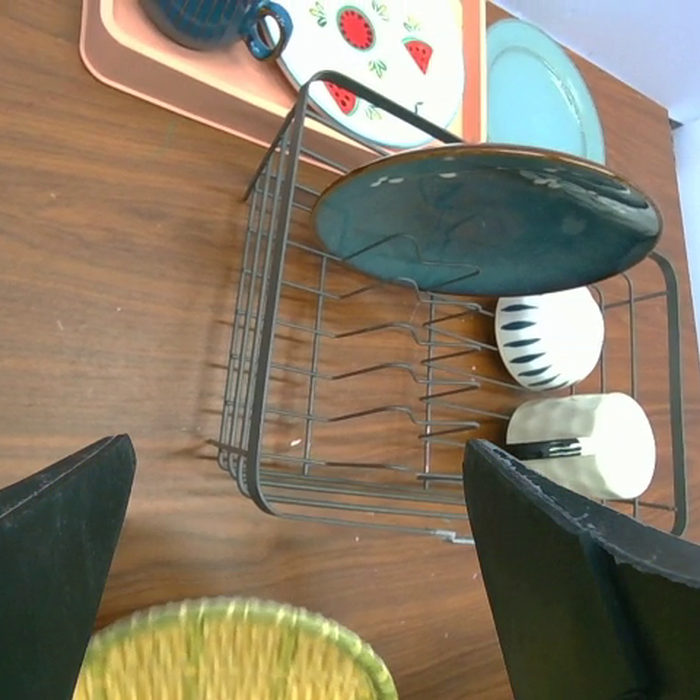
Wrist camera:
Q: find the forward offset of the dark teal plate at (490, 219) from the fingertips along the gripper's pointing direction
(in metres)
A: 0.202 metres along the approach axis.
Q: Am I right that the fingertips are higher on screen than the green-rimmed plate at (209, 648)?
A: Yes.
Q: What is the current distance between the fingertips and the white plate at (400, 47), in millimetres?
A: Distance is 443 millimetres.
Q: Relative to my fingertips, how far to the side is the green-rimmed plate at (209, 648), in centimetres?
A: 4.8 centimetres to the left.
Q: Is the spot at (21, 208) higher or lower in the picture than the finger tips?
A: In the picture, the spot at (21, 208) appears higher than the finger tips.
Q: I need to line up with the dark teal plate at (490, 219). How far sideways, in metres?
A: Should be 0.106 metres to the right.
